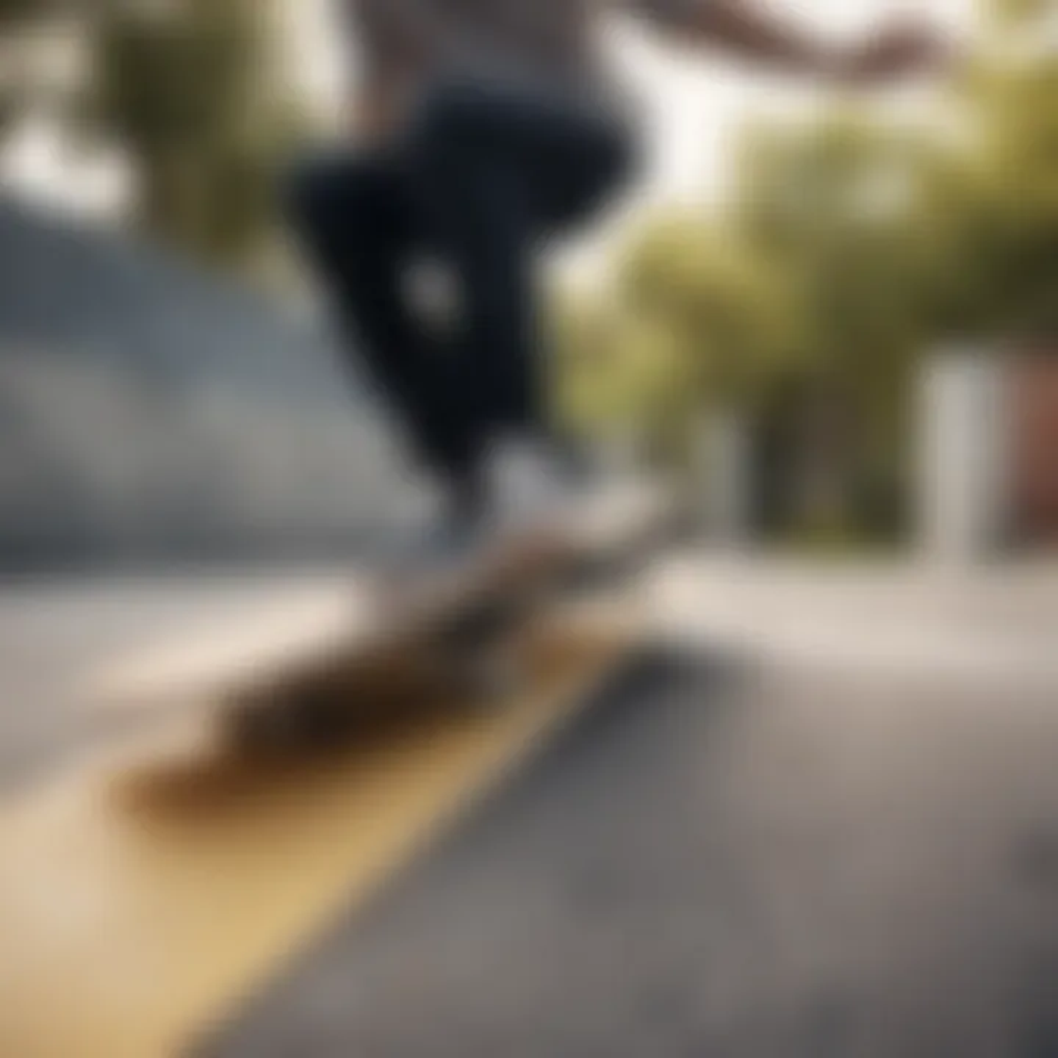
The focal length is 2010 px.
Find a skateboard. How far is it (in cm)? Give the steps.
Position in the image: (400, 637)
Edge pixels: (96, 703), (669, 522)
Size in the image = √((669 - 96)² + (703 - 522)²) = 601 px
True size ≈ 78.3 cm
Distance from the camera = focal length × true size / size in the image = 2010 × 78.3 / 601 = 261.9 cm
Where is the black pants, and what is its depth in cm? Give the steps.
Position in the image: (484, 238)
Edge pixels: (413, 444), (498, 83)
Size in the image = √((498 - 413)² + (444 - 83)²) = 371 px
True size ≈ 52.2 cm
Distance from the camera = focal length × true size / size in the image = 2010 × 52.2 / 371 = 282.8 cm
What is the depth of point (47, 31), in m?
2.899
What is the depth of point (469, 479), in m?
2.924
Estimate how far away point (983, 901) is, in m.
1.917
